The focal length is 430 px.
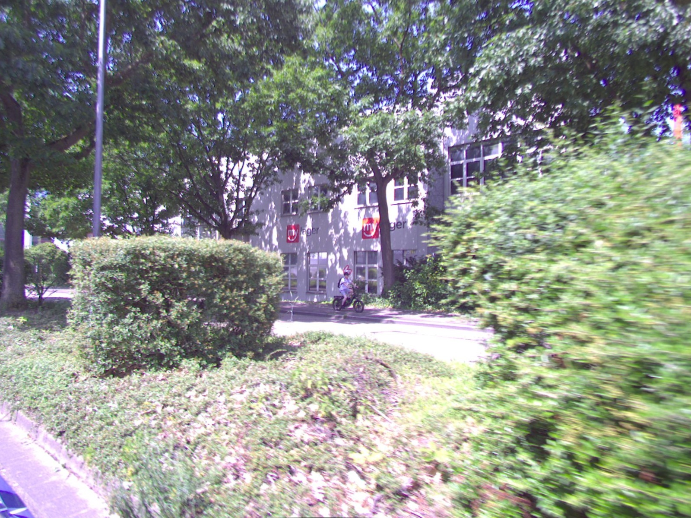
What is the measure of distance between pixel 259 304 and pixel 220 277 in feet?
1.85

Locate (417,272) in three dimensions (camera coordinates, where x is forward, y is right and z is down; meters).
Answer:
(19.32, 3.19, 0.58)

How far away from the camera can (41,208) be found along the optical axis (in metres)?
37.5

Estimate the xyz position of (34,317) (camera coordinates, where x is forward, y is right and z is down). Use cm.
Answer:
(956, -712, 131)

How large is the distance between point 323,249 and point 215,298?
27272 mm

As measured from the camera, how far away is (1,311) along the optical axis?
10.8 meters

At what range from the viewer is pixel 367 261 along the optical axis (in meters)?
29.7

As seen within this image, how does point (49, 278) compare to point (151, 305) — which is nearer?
point (151, 305)

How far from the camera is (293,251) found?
33936mm

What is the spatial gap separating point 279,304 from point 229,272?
79 cm

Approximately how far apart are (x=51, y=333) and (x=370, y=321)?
410 inches

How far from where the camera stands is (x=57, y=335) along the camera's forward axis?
804 cm

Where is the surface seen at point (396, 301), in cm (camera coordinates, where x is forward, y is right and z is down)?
(1992, 234, 189)

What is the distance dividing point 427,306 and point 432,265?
343cm

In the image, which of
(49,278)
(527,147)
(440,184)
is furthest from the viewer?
(440,184)

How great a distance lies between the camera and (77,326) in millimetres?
8893

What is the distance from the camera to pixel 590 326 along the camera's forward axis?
45.3 ft

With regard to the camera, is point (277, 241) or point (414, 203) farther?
point (277, 241)

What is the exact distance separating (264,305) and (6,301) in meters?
10.1

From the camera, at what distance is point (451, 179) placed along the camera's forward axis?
1030 inches

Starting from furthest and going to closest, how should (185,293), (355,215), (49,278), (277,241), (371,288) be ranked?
(277,241)
(355,215)
(371,288)
(49,278)
(185,293)

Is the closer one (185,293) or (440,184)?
(185,293)

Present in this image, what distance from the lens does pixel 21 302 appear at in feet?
37.4
